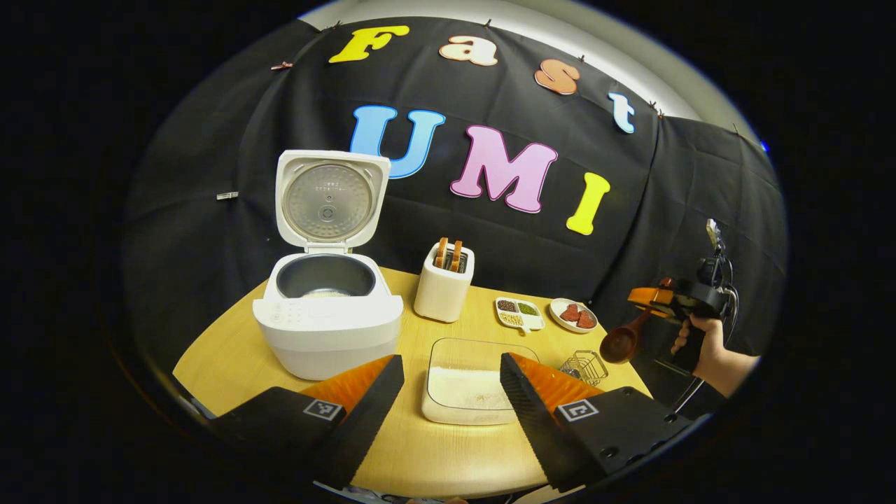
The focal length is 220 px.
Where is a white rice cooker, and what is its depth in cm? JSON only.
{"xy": [325, 318], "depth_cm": 24.2}
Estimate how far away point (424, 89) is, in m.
0.581
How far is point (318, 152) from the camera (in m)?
0.338
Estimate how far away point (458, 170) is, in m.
0.719
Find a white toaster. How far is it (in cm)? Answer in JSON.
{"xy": [444, 283], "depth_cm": 51.6}
